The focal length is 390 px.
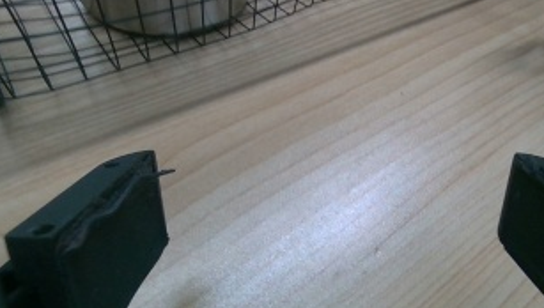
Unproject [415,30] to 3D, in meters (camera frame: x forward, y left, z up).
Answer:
(0.216, -0.082, 0.070)

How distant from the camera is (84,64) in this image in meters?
0.185

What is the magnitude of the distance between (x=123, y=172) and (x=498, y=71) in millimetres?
197

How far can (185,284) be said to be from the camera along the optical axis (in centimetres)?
12.4

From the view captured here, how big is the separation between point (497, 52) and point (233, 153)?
0.534 feet

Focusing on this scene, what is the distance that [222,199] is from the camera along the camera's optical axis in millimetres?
144

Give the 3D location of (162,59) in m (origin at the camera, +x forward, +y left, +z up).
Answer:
(0.189, 0.051, 0.044)

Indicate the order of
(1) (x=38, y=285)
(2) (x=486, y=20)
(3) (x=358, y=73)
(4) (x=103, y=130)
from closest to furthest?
(1) (x=38, y=285) → (4) (x=103, y=130) → (3) (x=358, y=73) → (2) (x=486, y=20)

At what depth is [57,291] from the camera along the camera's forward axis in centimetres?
6.4

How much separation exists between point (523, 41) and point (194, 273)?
22.4cm

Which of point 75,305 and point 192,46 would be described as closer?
point 75,305

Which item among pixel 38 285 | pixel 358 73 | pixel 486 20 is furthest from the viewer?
pixel 486 20

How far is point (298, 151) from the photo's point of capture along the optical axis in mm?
159

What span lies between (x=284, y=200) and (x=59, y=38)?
13.7 centimetres

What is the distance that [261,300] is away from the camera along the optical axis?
0.397 feet

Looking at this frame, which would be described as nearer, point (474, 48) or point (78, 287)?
point (78, 287)

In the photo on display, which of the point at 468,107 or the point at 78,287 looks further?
the point at 468,107

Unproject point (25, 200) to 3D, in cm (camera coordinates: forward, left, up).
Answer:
(14.1, 8.5, -1.7)

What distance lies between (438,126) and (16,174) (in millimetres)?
171

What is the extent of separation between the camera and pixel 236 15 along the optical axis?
21.3 centimetres

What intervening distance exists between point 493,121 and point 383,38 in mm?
74

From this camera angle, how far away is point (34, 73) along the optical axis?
179 millimetres

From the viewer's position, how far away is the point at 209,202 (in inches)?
5.60
